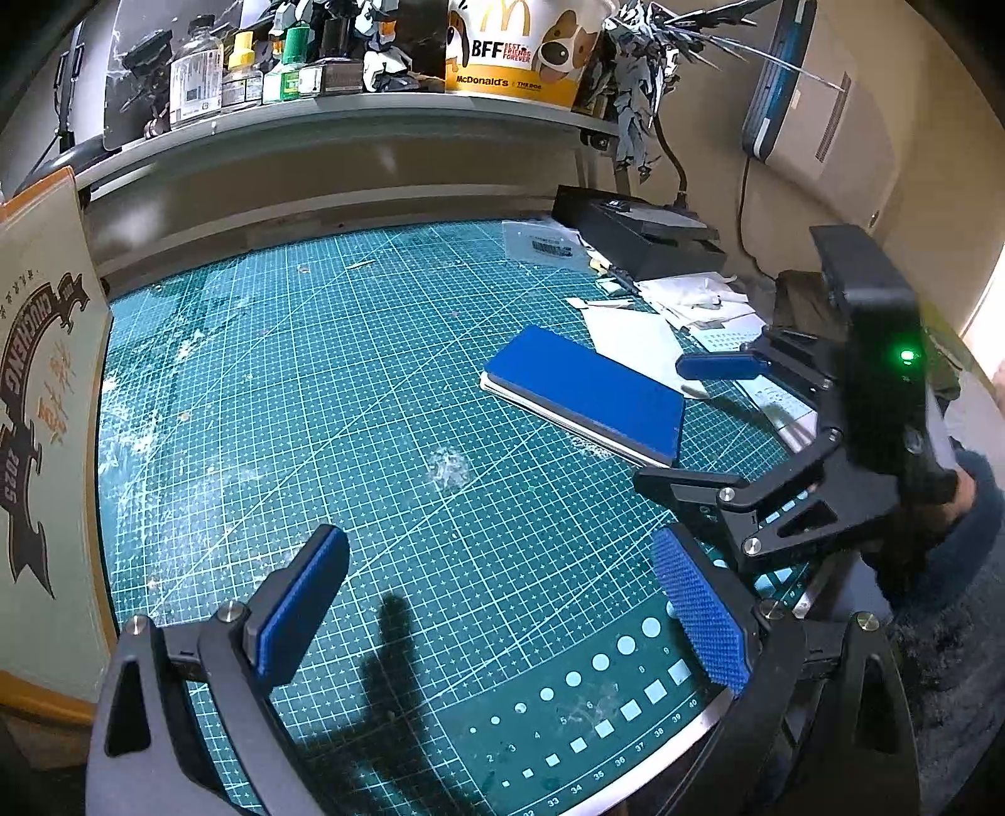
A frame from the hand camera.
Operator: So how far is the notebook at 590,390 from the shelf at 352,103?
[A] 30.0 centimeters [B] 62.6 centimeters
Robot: A
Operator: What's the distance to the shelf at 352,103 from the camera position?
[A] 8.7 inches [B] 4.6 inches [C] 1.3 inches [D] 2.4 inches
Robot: A
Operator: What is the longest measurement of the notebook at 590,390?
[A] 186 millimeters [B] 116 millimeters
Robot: B
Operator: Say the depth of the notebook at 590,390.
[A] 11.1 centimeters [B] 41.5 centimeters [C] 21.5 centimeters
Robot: C
